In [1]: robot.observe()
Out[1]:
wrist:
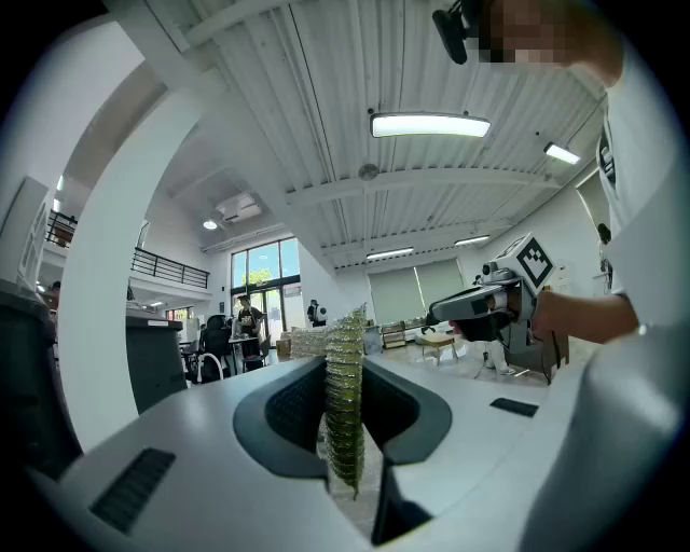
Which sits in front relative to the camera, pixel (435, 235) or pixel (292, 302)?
pixel (435, 235)
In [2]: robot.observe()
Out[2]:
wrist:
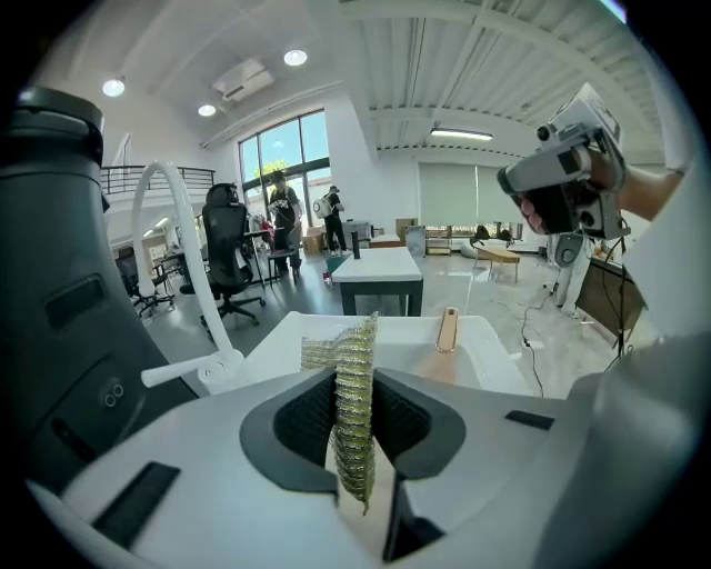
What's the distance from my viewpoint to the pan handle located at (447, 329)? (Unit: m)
0.29
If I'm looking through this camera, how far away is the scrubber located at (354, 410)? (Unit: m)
0.08
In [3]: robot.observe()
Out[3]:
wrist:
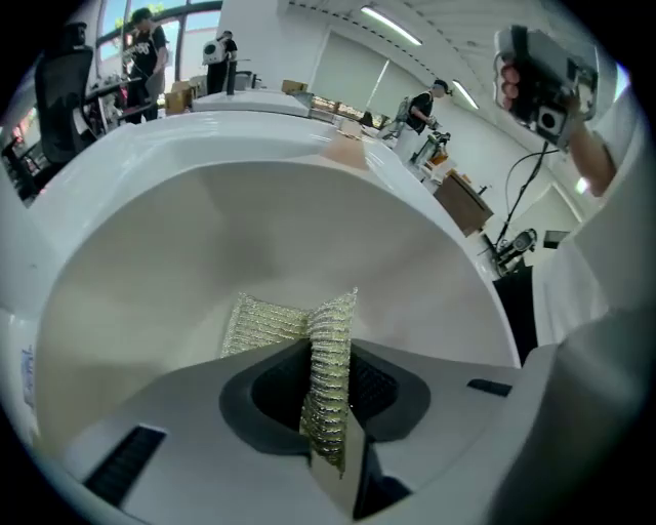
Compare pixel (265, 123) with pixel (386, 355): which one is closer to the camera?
pixel (386, 355)
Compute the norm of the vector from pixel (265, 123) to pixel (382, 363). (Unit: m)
0.29
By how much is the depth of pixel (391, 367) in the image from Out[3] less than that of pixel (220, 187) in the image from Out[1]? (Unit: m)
4.30
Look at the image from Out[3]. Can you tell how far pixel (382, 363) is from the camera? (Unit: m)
0.06
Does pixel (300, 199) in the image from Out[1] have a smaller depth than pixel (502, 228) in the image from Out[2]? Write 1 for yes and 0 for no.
1
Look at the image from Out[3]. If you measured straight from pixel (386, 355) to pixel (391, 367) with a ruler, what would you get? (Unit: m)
0.01
